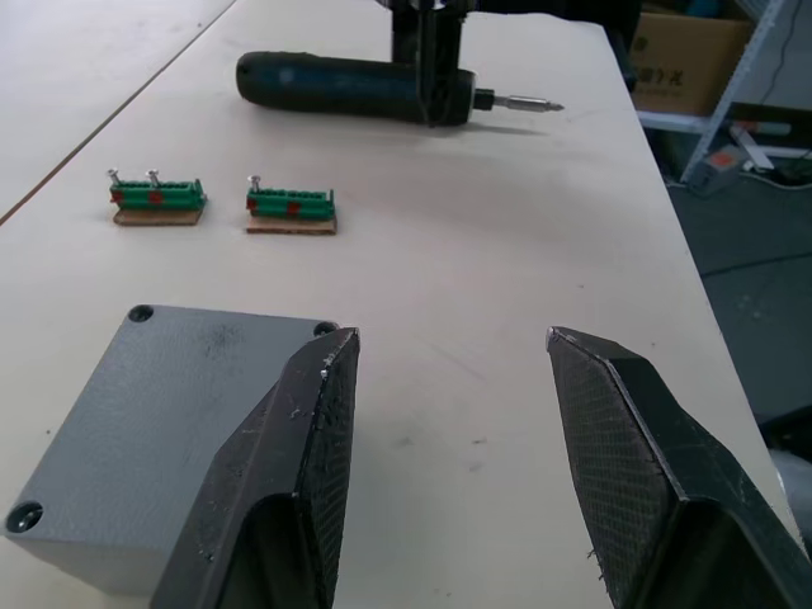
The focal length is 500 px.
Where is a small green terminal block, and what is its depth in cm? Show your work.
Position in the image: (263, 202)
Opposite edges: (248, 195), (333, 206)
Span in pixels = √((333 - 248)² + (206 - 195)²) = 86 px
True span ≈ 4.7 cm
Distance from the camera = focal length · true span / span in pixels = 500 · 4.7 / 86 = 27.3 cm
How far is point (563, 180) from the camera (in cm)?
33.6
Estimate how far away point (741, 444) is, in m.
0.21
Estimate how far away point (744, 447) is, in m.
0.21
